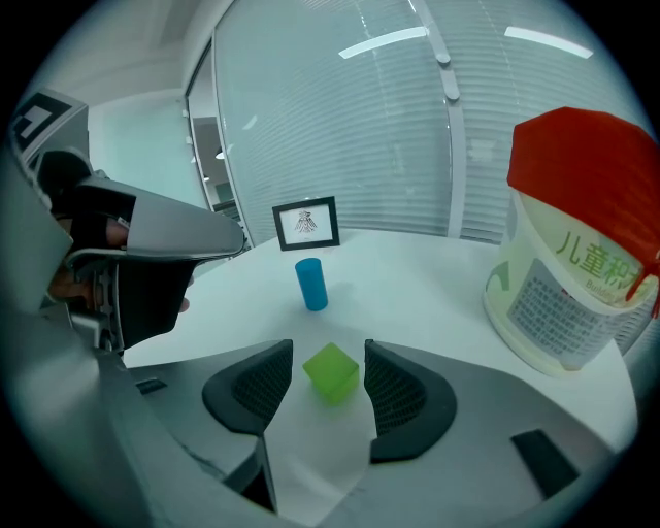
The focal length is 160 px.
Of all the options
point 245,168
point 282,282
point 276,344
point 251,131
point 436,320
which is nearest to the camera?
point 276,344

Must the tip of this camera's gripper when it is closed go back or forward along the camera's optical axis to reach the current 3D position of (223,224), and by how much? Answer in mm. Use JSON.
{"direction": "back", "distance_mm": 24}

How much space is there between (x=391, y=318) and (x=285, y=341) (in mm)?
116

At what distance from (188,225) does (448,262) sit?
321 mm

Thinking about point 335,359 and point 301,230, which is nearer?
point 335,359

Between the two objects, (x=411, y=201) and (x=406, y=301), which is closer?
(x=406, y=301)

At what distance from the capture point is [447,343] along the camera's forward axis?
0.118 m

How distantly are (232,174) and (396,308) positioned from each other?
3.462 feet

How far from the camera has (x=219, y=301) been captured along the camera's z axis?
0.764ft

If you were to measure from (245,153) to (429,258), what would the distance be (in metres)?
0.884

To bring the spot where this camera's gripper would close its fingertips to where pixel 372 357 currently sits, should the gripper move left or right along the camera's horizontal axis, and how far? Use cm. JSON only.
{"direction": "right", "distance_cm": 3.4}

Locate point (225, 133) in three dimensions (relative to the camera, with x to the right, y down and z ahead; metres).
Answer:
(-0.605, -0.741, 0.630)

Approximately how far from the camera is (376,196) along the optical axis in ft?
1.358

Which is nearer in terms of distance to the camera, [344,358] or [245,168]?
[344,358]

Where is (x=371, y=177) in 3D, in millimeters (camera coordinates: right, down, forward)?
(113, -237, 394)

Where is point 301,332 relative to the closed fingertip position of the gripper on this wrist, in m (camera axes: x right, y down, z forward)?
(-0.026, 0.024, 0.056)

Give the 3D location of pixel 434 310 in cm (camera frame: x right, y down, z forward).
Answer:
(11.9, 5.5, 15.5)

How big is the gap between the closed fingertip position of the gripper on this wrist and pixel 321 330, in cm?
5.9

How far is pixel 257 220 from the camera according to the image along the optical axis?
81.9cm

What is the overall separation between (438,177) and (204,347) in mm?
540

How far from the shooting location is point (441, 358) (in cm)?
6.6

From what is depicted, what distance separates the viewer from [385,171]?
1.202ft

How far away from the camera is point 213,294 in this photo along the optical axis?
0.254m

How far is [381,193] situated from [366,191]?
44 mm

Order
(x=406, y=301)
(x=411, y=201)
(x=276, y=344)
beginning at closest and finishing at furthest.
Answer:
(x=276, y=344)
(x=406, y=301)
(x=411, y=201)

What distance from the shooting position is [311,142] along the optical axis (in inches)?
17.04

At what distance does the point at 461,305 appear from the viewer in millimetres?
151
